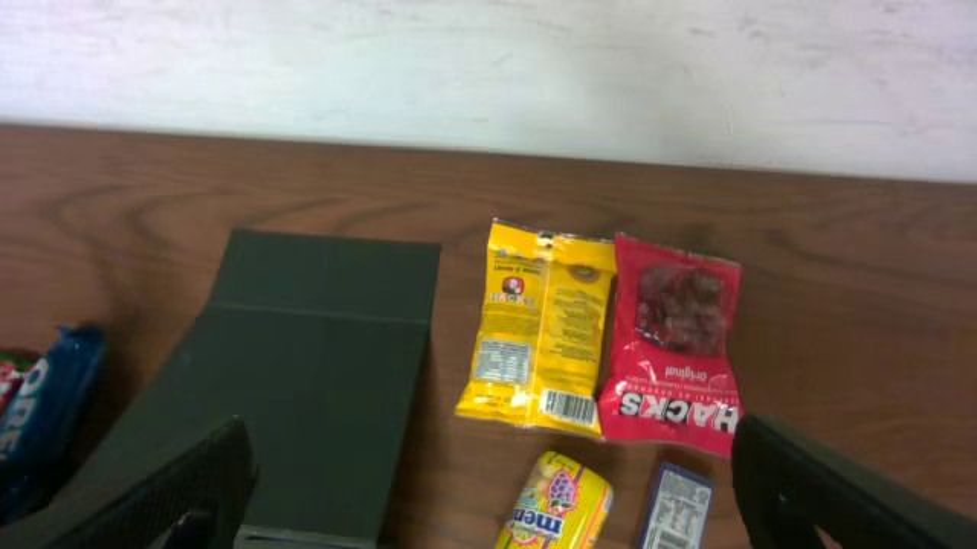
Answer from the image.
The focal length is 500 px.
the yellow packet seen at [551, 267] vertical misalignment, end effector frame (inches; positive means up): -3.9
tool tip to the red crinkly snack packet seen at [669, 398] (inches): 12.5
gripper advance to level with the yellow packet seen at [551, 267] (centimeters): 31.2
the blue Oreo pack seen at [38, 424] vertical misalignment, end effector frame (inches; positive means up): -7.3
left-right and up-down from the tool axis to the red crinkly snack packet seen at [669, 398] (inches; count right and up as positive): [5.4, -6.7]
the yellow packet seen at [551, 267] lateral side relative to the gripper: right
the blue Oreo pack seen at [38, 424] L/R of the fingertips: left
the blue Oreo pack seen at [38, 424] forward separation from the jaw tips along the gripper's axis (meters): 0.211
